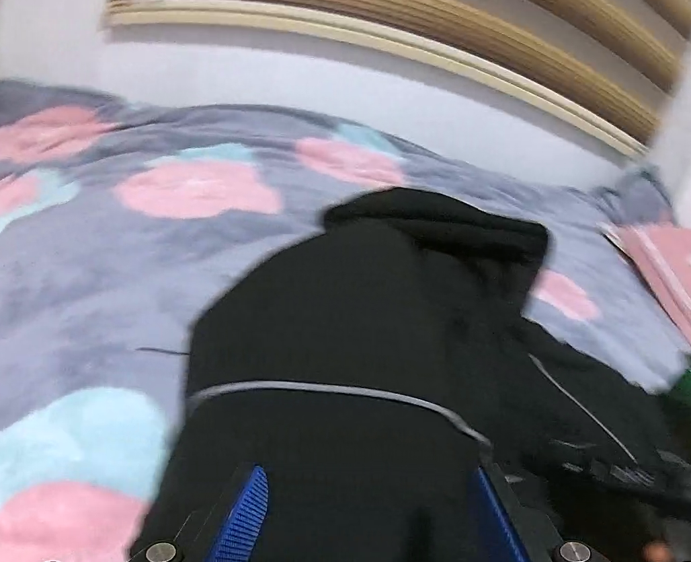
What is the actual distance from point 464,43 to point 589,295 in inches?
23.23

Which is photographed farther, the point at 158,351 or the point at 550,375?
the point at 550,375

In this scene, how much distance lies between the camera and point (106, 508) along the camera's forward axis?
194 millimetres

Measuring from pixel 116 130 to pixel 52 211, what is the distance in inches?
13.45

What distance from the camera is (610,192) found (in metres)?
0.999

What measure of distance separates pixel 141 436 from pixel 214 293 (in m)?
0.175

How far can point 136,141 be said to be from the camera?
0.675 meters

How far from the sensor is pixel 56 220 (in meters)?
0.431

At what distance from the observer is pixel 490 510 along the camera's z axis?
3.25 inches

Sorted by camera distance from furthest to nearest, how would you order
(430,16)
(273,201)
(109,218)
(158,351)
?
(430,16) > (273,201) > (109,218) > (158,351)

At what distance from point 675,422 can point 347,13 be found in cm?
89.5

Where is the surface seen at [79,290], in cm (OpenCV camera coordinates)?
(-25.5, -0.3, 34.2)

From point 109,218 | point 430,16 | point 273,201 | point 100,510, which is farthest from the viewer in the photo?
point 430,16

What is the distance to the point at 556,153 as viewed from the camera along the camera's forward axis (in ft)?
3.204

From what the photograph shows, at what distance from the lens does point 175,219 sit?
47.4cm

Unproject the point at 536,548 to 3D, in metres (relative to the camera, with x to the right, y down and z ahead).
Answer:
(0.038, 0.051, 0.063)

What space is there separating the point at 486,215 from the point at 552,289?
0.207 meters

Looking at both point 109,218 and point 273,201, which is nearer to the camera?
point 109,218

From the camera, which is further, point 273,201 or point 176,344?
point 273,201

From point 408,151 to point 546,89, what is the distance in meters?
0.384

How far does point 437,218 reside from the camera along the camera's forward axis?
49.5 centimetres

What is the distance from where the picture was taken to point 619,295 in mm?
675

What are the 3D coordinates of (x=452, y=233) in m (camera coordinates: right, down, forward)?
(0.129, -0.060, 0.498)
